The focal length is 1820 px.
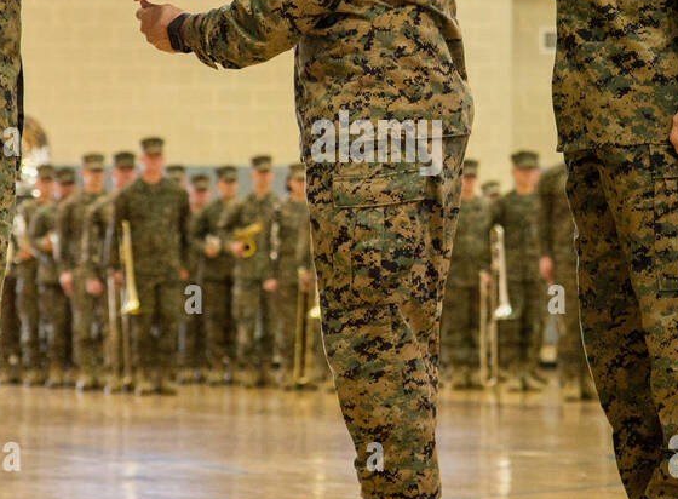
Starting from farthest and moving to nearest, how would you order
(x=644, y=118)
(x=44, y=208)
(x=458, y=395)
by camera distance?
1. (x=44, y=208)
2. (x=458, y=395)
3. (x=644, y=118)

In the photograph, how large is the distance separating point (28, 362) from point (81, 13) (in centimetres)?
345

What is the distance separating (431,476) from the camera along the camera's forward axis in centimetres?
413

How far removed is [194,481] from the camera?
734cm

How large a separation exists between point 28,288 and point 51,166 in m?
1.32

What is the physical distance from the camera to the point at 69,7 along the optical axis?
58.5 feet

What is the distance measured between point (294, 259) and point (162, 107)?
9.69 feet

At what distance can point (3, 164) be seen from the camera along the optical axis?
4.00 m

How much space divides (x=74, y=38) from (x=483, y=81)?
4.11 metres

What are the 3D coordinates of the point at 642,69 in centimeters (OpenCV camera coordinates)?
(66, -39, 395)

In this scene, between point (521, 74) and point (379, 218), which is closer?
point (379, 218)

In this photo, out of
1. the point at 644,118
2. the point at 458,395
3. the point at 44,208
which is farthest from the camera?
the point at 44,208

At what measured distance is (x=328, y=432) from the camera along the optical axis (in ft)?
33.5

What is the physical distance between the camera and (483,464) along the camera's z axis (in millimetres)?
8104

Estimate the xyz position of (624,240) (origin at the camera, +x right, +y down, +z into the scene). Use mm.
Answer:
(628, -20, 3989)

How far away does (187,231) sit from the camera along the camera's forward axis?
52.0ft

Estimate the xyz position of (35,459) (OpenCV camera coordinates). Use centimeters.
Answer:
(-142, 98, 857)

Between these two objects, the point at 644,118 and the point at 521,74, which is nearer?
the point at 644,118

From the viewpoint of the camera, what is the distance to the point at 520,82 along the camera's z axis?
19220 millimetres

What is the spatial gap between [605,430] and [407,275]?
628 cm

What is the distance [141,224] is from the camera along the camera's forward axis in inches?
599

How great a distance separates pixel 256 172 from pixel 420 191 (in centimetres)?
1241

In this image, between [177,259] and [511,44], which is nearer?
[177,259]
